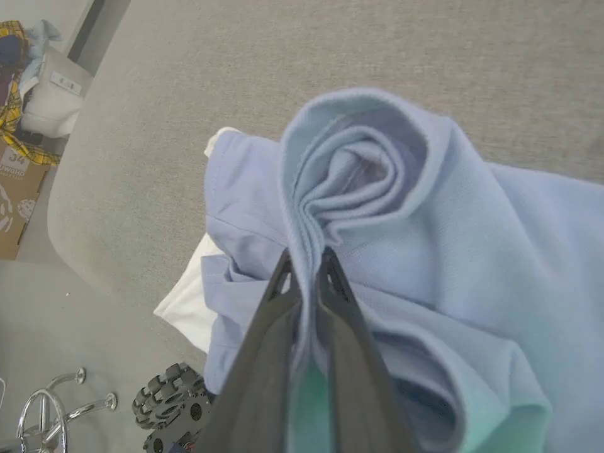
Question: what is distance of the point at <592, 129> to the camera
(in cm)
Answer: 13.0 centimeters

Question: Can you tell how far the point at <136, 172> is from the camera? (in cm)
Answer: 31.2 centimeters

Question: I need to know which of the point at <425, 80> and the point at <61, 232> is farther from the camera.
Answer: the point at <61, 232>

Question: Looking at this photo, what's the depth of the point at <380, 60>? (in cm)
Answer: 19.0 centimeters

